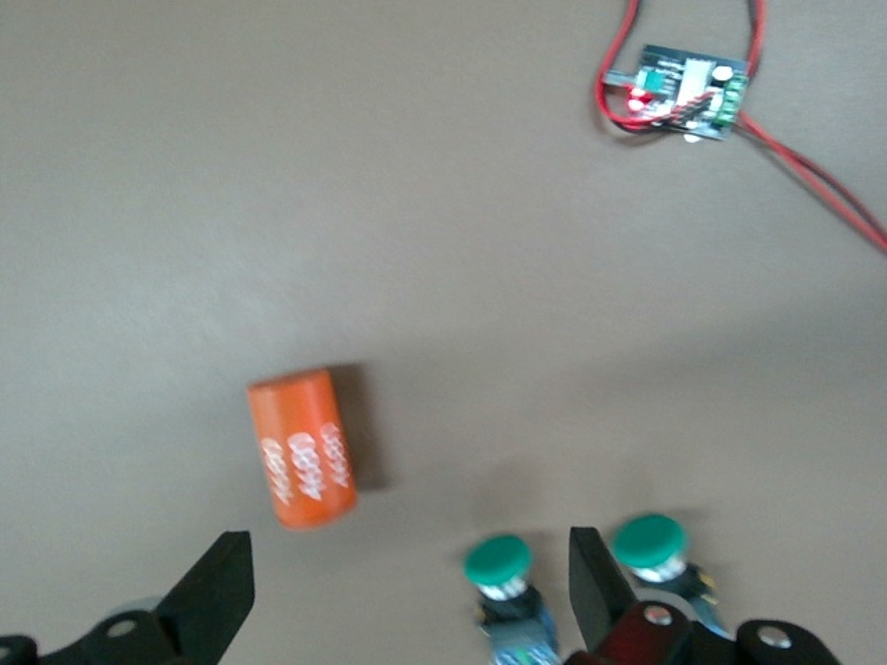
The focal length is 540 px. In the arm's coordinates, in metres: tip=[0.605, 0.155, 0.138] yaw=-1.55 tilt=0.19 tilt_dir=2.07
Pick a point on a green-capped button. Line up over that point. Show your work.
Green-capped button: pixel (647, 541)
Going straight down, the gripper lands at: (472, 402)
Offset right in the image ≈ 0.096 m
Offset up in the image ≈ -0.068 m
Image right, in the arm's axes = (cos(yaw), sin(yaw)) = (cos(-1.55), sin(-1.55)) = (0.021, -1.000)
Image up, in the arm's axes = (-sin(yaw), cos(yaw)) = (1.000, 0.021)
Move = offset right × image right + offset up × image up = 0.096 × (0.021, -1.000) + (-0.068) × (1.000, 0.021) = (-0.066, -0.097) m
New position = tip + move = (0.605, 0.155) + (-0.066, -0.097) = (0.539, 0.058) m
Distance to move = √((-0.066)² + (-0.097)²) = 0.117 m
Already lined up (within 0.02 m)? 0.117 ≥ 0.02, so no
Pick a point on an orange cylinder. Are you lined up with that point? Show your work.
Orange cylinder: pixel (294, 408)
Going straight down, the gripper lands at: (472, 402)
Offset right in the image ≈ -0.088 m
Offset up in the image ≈ 0.008 m
Image right, in the arm's axes = (cos(yaw), sin(yaw)) = (cos(-1.55), sin(-1.55)) = (0.021, -1.000)
Image up, in the arm's axes = (-sin(yaw), cos(yaw)) = (1.000, 0.021)
Move = offset right × image right + offset up × image up = -0.088 × (0.021, -1.000) + 0.008 × (1.000, 0.021) = (0.006, 0.088) m
New position = tip + move = (0.605, 0.155) + (0.006, 0.088) = (0.611, 0.243) m
Distance to move = √(0.006² + 0.088²) = 0.088 m
Lined up (within 0.02 m)? 0.088 ≥ 0.02, so no
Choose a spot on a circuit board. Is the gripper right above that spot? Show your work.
Circuit board: pixel (695, 90)
Going straight down, the gripper lands at: (472, 402)
Offset right in the image ≈ 0.111 m
Offset up in the image ≈ 0.160 m
Image right, in the arm's axes = (cos(yaw), sin(yaw)) = (cos(-1.55), sin(-1.55)) = (0.021, -1.000)
Image up, in the arm's axes = (-sin(yaw), cos(yaw)) = (1.000, 0.021)
Move = offset right × image right + offset up × image up = 0.111 × (0.021, -1.000) + 0.160 × (1.000, 0.021) = (0.162, -0.108) m
New position = tip + move = (0.605, 0.155) + (0.162, -0.108) = (0.767, 0.047) m
Distance to move = √(0.162² + (-0.108)²) = 0.195 m
Lined up (within 0.02 m)? 0.195 ≥ 0.02, so no
